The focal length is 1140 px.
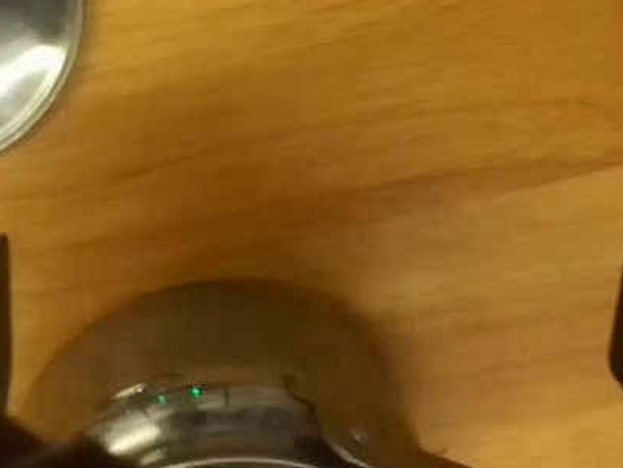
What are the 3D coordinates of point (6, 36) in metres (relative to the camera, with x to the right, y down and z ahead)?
(-0.073, -0.047, 0.264)

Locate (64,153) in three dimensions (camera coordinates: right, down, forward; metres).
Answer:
(-0.065, -0.021, 0.293)

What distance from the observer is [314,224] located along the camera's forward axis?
12.40 inches

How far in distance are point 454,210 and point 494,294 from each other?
0.097 feet

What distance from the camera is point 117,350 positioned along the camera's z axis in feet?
0.93

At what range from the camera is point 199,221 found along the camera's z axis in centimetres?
30.9

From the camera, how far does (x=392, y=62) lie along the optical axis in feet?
0.98

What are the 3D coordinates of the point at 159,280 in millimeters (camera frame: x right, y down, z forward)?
(-42, 13, 315)

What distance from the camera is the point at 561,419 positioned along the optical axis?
357mm

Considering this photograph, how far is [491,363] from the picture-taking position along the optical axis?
1.129 ft

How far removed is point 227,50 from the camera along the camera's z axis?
289mm

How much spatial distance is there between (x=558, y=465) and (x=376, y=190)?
4.32 inches

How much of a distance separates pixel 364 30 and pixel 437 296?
0.08m

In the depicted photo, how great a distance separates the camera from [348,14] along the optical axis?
11.43 inches

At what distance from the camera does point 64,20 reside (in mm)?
269
